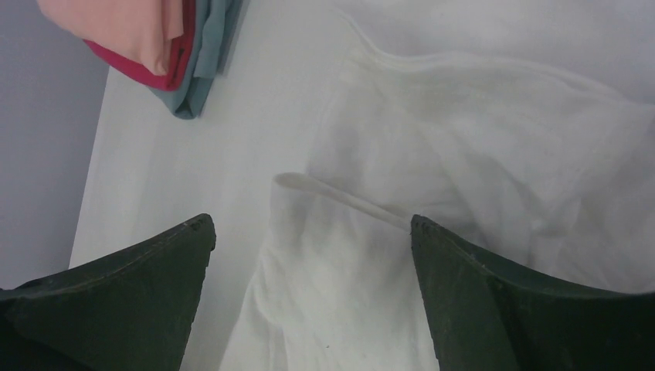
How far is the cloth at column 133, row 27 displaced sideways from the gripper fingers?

Left 0.143 metres.

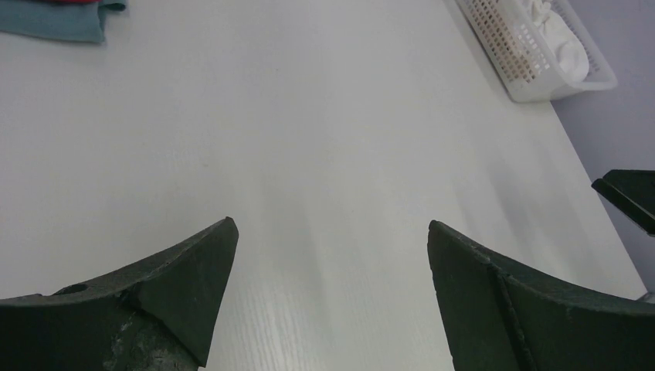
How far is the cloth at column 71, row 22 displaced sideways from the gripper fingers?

Left 0.212 metres.

